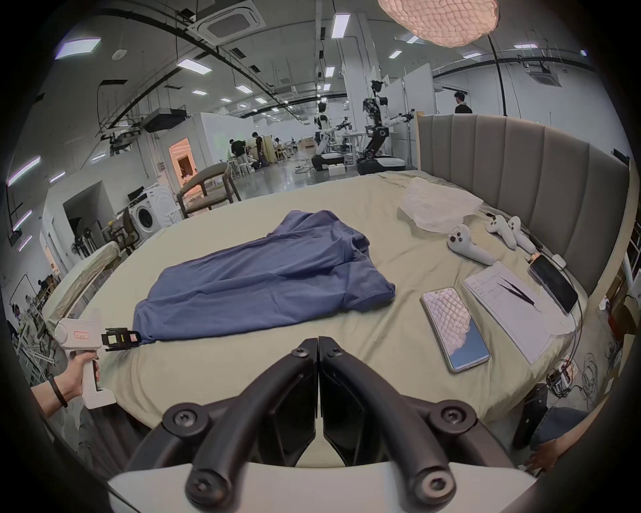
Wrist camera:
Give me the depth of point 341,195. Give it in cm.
80.2 centimetres
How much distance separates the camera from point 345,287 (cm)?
34.6 centimetres
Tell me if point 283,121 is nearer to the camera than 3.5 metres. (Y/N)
N
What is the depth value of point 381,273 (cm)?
37.5 centimetres
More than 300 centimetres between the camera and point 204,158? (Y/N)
Y
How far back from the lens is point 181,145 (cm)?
525.7 centimetres
